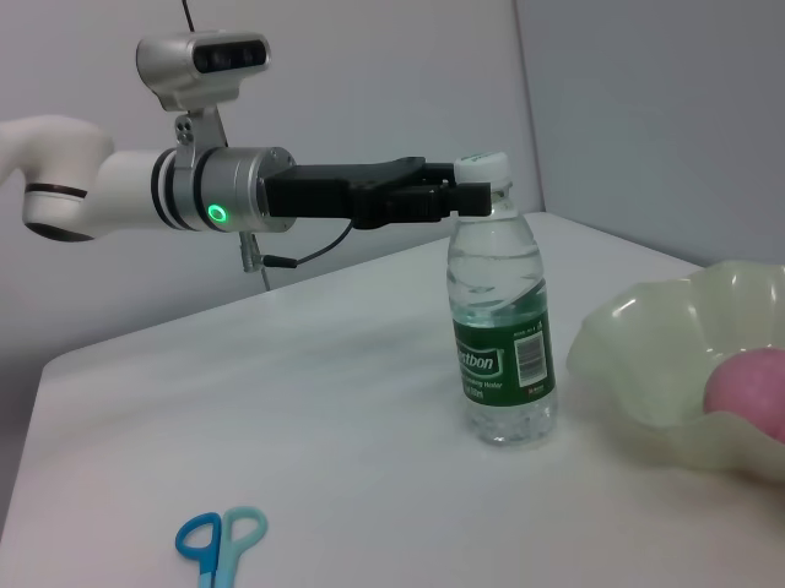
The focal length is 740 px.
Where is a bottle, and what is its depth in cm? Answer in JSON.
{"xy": [494, 262], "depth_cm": 43.8}
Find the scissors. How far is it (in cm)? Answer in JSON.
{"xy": [216, 557], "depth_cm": 42.6}
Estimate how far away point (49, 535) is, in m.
0.487
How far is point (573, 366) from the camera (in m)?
0.452
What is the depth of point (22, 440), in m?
0.820
